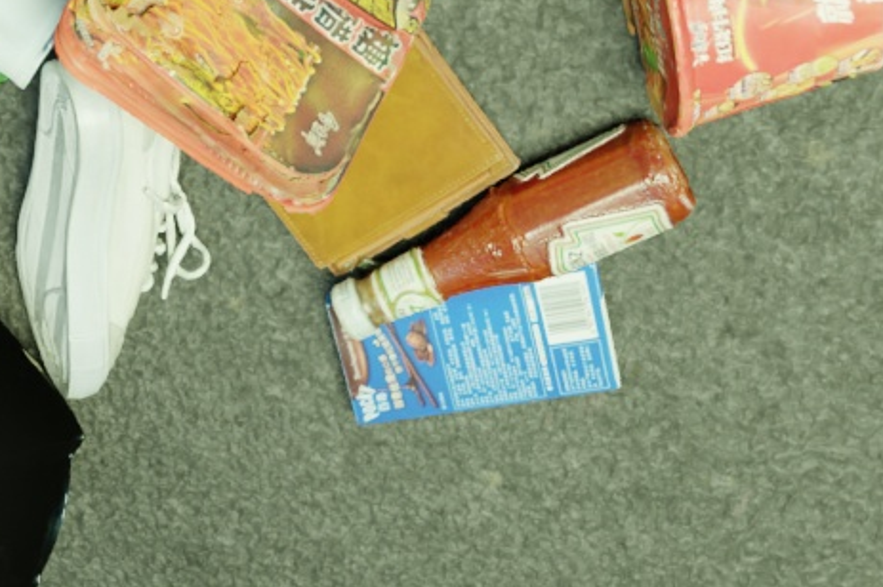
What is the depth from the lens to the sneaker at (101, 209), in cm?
100.3
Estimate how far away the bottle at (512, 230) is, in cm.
96.9
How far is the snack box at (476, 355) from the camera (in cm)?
102.1
